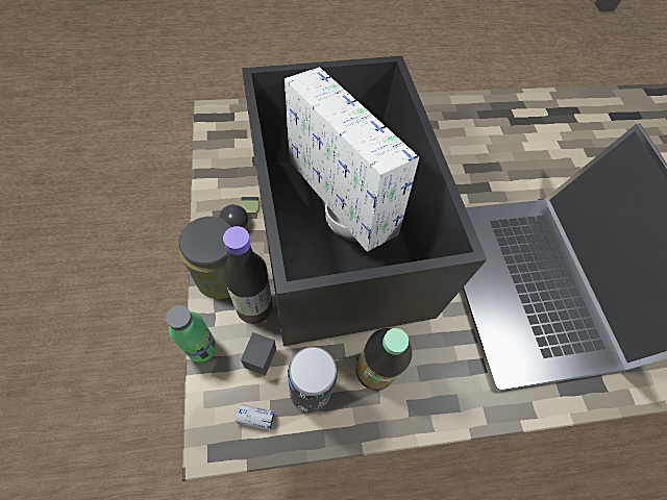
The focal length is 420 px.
Give me the depth of the jar at 205,254.
(A) 12.7 in (B) 6.9 in (C) 23.6 in
-> (C) 23.6 in
Compared with the bottle at 384,358, is the laptop at 575,273 farther from the camera?
(A) No (B) Yes
-> (B) Yes
the depth at point 34,94?
(A) 83.5 in (B) 52.4 in
-> (A) 83.5 in
Camera-to-point 349,216 range?
(A) 24.8 in (B) 35.4 in
-> (A) 24.8 in
I'm wondering how far the jar at 205,254 is from the bottle at 384,358.
(A) 7.4 in (B) 11.2 in
-> (B) 11.2 in
